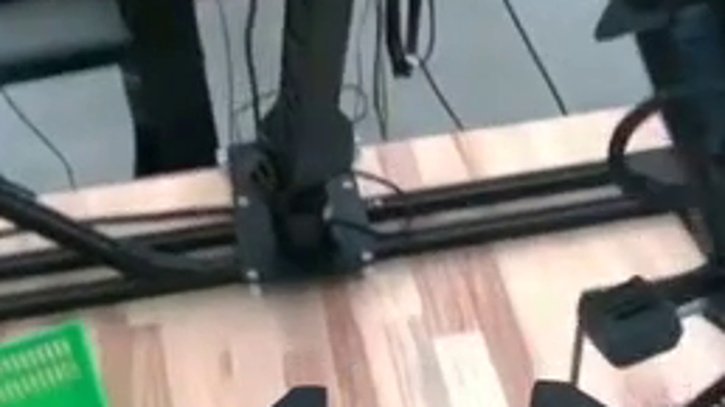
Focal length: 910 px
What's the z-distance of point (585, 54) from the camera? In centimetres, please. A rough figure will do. 273 centimetres.
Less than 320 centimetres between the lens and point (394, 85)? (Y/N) Y.
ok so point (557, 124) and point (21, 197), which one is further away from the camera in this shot Point (557, 124).
